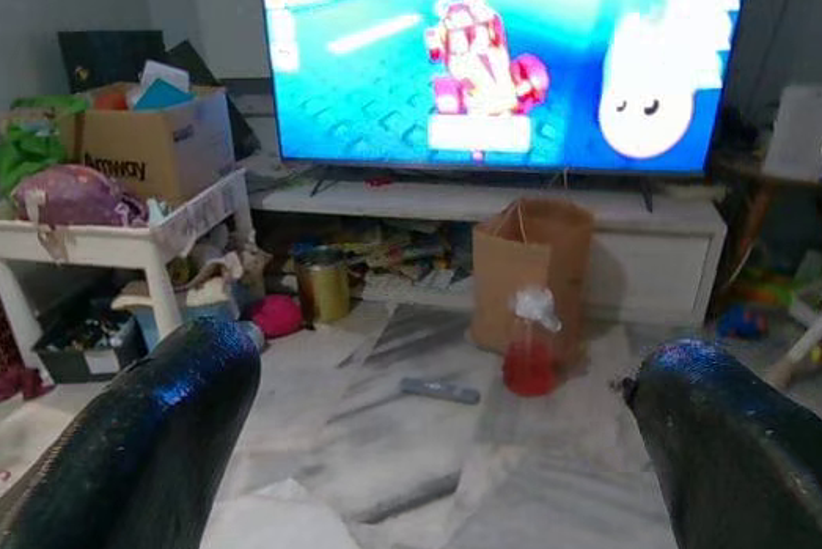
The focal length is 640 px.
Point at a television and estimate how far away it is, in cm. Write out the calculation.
Location: (508, 70)
Opposite edges: (272, 70), (725, 70)
Apparent size = 725 - 272 = 453 px
True size ≈ 110.2 cm
Depth = focal length · true size / apparent size = 640 · 110.2 / 453 = 155.7 cm
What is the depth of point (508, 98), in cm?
158.1
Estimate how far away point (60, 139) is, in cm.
139.7
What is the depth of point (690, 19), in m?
1.41
